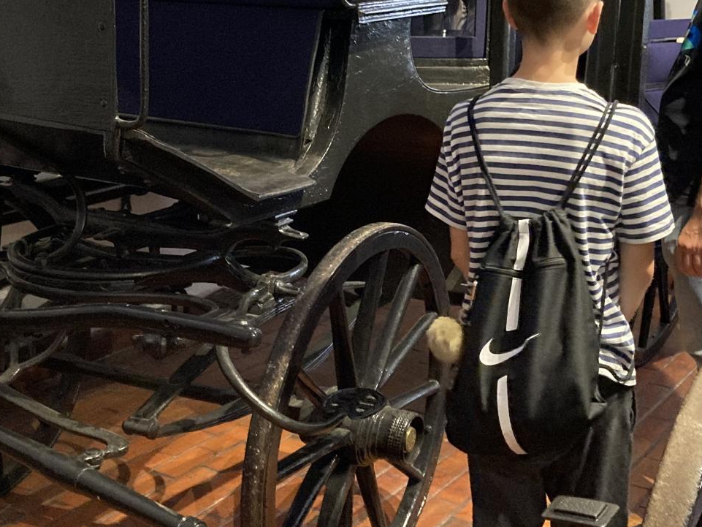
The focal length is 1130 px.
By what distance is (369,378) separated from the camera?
9.09 ft

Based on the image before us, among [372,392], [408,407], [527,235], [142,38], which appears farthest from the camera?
[408,407]

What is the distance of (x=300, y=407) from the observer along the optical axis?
2.54m

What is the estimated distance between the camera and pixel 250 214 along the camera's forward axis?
2.46 meters

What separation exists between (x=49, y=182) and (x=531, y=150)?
92.1 inches

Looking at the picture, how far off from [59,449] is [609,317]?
2234 mm

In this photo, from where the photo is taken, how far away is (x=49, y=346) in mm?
3049

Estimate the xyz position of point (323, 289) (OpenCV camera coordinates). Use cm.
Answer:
(-6, 5, 238)

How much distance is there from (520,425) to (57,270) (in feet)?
4.12

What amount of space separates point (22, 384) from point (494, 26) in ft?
6.76

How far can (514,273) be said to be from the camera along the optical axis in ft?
5.82

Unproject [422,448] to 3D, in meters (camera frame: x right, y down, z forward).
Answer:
(0.19, 0.50, 3.09)

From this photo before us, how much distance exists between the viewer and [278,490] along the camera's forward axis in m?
3.32

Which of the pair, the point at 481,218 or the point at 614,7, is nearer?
the point at 481,218

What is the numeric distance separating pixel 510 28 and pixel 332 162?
1079mm

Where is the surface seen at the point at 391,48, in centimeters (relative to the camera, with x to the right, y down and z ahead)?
(10, -54, 283)

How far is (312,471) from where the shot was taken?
8.43 ft

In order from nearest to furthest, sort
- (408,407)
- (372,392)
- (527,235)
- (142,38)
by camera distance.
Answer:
1. (527,235)
2. (142,38)
3. (372,392)
4. (408,407)

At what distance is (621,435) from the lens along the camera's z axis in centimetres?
201

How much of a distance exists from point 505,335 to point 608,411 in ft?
1.10

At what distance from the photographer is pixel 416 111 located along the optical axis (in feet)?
9.73

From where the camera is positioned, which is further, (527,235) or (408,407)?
(408,407)
